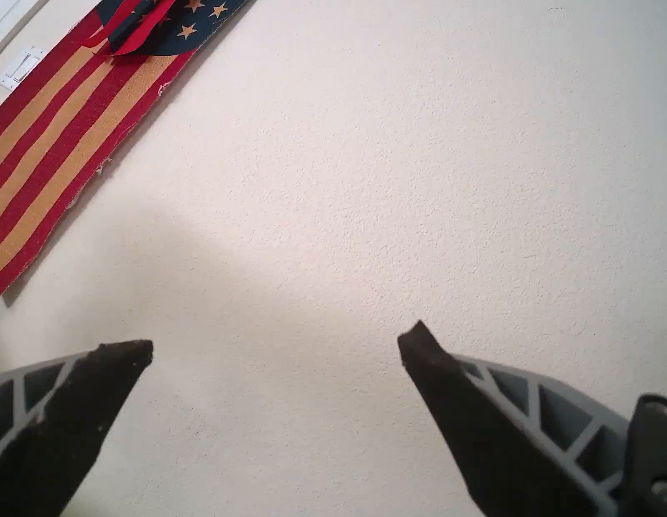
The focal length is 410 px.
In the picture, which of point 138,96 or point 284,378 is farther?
point 138,96

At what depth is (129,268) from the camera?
19.62 inches

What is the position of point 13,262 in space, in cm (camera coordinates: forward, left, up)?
(52.4, 47.6, -1.0)

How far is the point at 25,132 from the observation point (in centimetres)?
61.8

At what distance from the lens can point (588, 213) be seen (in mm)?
434

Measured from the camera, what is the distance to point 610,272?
411 mm

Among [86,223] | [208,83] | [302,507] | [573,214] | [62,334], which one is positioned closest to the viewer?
[302,507]

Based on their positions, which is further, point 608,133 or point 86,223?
point 86,223

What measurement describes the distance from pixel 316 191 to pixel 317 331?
17.0 cm

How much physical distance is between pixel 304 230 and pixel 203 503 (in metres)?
0.32

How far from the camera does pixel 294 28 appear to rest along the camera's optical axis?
1.944ft

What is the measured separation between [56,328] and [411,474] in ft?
1.53

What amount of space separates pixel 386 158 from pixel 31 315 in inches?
20.81

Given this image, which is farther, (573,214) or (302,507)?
(573,214)

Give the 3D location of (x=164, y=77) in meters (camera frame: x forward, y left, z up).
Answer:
(0.592, 0.264, 0.289)

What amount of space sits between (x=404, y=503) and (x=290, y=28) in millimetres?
637

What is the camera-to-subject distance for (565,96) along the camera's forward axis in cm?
48.4

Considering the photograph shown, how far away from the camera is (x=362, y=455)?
0.39 m

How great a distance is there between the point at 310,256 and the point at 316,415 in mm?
171

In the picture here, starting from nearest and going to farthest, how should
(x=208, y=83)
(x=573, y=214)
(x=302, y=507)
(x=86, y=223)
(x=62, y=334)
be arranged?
(x=302, y=507)
(x=573, y=214)
(x=62, y=334)
(x=86, y=223)
(x=208, y=83)

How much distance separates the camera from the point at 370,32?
56.4 centimetres

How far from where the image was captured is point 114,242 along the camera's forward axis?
51.6cm

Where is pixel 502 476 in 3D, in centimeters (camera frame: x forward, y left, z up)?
(7.5, -3.2, -4.1)
